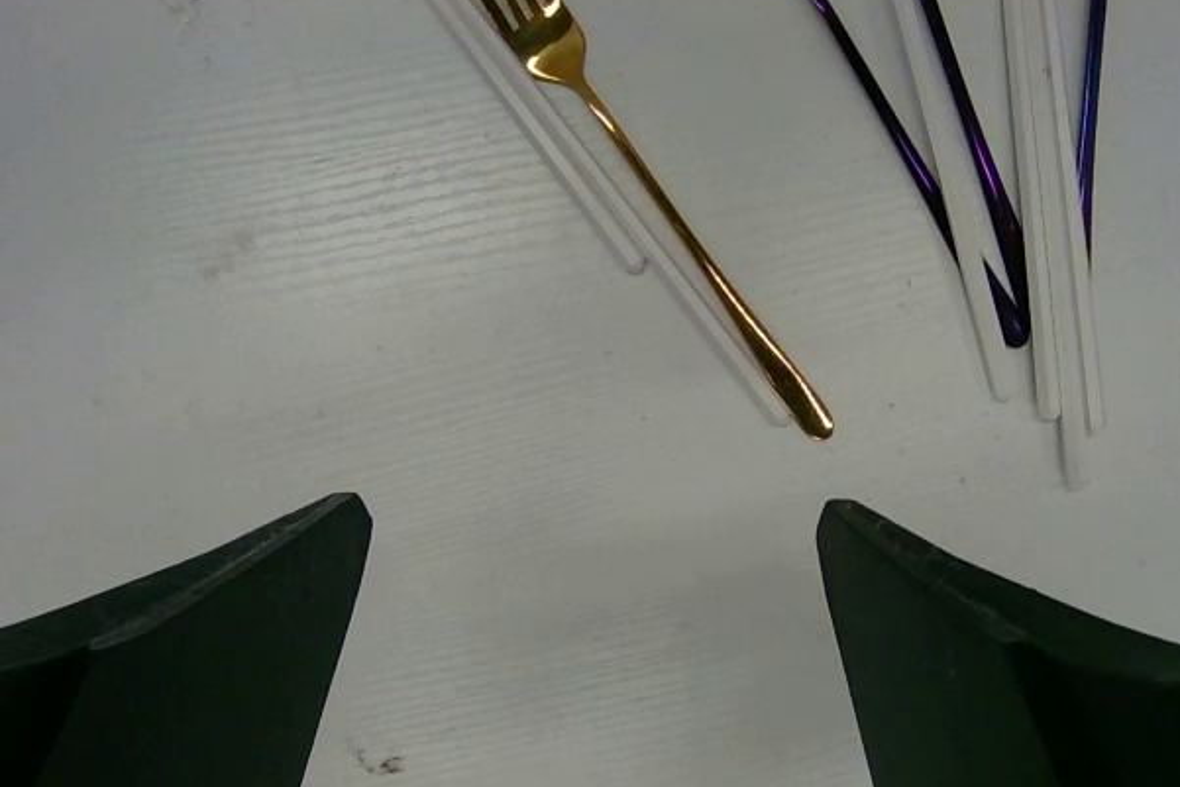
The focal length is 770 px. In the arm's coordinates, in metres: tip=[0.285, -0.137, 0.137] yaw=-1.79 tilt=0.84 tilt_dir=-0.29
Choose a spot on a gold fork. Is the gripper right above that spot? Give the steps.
Gold fork: at (542, 32)
Where the gripper would land: (579, 459)
Offset right in the image ≈ -0.014 m
Offset up in the image ≈ 0.144 m
Image right, in the arm's axes = (cos(yaw), sin(yaw)) = (cos(-1.79), sin(-1.79)) = (-0.217, -0.976)
Image up, in the arm's axes = (-sin(yaw), cos(yaw)) = (0.976, -0.217)
Move = offset right * image right + offset up * image up = -0.014 * (-0.217, -0.976) + 0.144 * (0.976, -0.217) = (0.144, -0.018) m
Goal = tip + move = (0.285, -0.137) + (0.144, -0.018) = (0.429, -0.155) m
Length of the move = sqrt(0.144^2 + (-0.018)^2) = 0.145 m
Lined up (within 0.02 m)? 0.145 >= 0.02, so no
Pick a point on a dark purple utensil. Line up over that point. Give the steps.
Dark purple utensil: at (1014, 324)
Where the gripper would land: (579, 459)
Offset right in the image ≈ 0.155 m
Offset up in the image ≈ 0.049 m
Image right, in the arm's axes = (cos(yaw), sin(yaw)) = (cos(-1.79), sin(-1.79)) = (-0.217, -0.976)
Image up, in the arm's axes = (-sin(yaw), cos(yaw)) = (0.976, -0.217)
Move = offset right * image right + offset up * image up = 0.155 * (-0.217, -0.976) + 0.049 * (0.976, -0.217) = (0.014, -0.162) m
Goal = tip + move = (0.285, -0.137) + (0.014, -0.162) = (0.299, -0.299) m
Length of the move = sqrt(0.014^2 + (-0.162)^2) = 0.163 m
Lined up before the move (within 0.02 m)? 0.163 >= 0.02, so no
